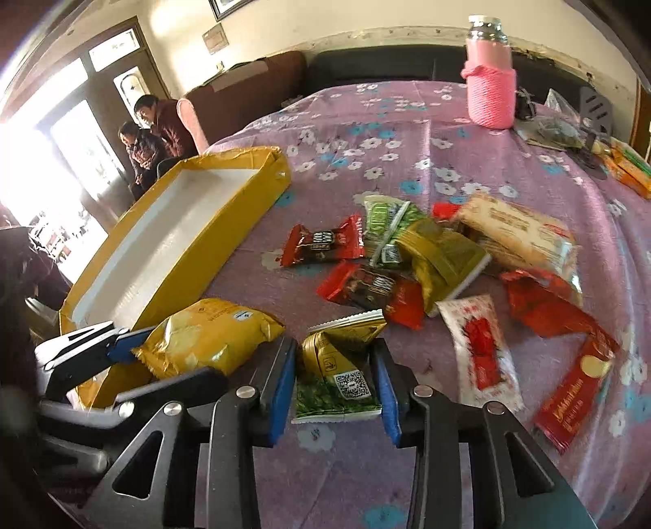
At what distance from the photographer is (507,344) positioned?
115 millimetres

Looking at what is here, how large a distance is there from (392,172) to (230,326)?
20.3cm

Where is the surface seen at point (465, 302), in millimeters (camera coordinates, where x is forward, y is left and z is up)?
(125, -74, -12)

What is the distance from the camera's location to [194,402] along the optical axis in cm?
8.4

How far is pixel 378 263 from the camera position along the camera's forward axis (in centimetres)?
15.6

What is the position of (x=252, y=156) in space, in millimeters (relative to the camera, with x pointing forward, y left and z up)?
(263, 96, 148)

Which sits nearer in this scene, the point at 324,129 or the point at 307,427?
the point at 307,427

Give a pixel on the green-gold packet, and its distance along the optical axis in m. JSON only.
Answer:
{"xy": [340, 366], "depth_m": 0.098}

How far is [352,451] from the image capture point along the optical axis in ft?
0.342

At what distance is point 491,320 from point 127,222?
16.73 inches

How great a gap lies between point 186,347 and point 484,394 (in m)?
0.151

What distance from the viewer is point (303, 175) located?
0.866 feet

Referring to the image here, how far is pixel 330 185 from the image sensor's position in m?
0.237

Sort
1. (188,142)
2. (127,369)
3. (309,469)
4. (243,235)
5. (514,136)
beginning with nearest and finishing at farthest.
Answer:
(309,469) → (127,369) → (243,235) → (514,136) → (188,142)

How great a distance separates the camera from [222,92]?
0.959 m

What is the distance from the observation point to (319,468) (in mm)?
101

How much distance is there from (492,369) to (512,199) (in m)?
0.159

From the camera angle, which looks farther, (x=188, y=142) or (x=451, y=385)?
(x=188, y=142)
